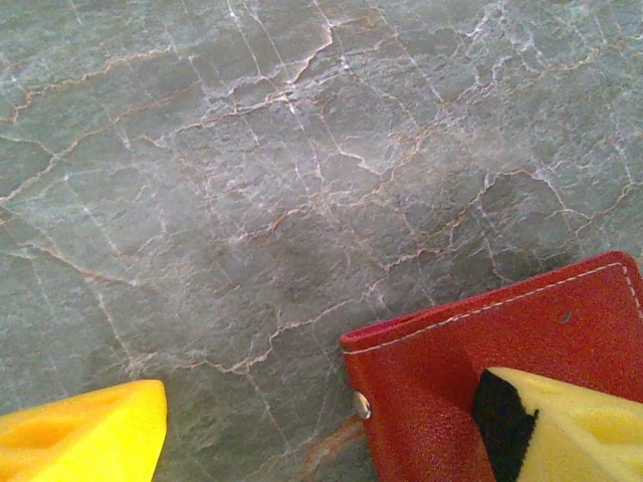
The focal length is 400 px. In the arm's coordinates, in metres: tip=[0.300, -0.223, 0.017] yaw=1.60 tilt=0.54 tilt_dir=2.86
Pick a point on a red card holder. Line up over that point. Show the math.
Red card holder: pixel (568, 323)
Going straight down, the gripper lands at: (316, 379)
Error right in the picture ≈ 0.060 m
Error up in the picture ≈ 0.013 m
Picture right, in the arm's axes = (cos(yaw), sin(yaw)) = (cos(1.60), sin(1.60)) = (-0.029, 1.000)
Picture up, in the arm's axes = (-sin(yaw), cos(yaw)) = (-1.000, -0.029)
Move = error right × picture right + error up × picture up = 0.060 × (-0.029, 1.000) + 0.013 × (-1.000, -0.029) = (-0.015, 0.060) m
Target = tip + move = (0.300, -0.223) + (-0.015, 0.060) = (0.285, -0.163) m
Distance to move = √((-0.015)² + 0.060²) = 0.062 m
Lined up before moving (within 0.02 m)? 0.062 ≥ 0.02, so no
